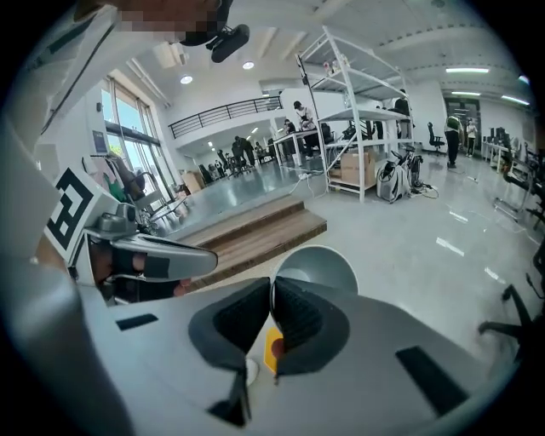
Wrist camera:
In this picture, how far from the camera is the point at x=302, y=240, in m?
about 1.041 metres
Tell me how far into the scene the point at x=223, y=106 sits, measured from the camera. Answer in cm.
about 503.2 centimetres
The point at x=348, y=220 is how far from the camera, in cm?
about 112.7 centimetres
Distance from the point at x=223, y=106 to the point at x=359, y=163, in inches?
about 281.7 inches
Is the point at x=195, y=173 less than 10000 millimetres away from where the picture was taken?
yes
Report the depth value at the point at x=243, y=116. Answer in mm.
about 5521 millimetres
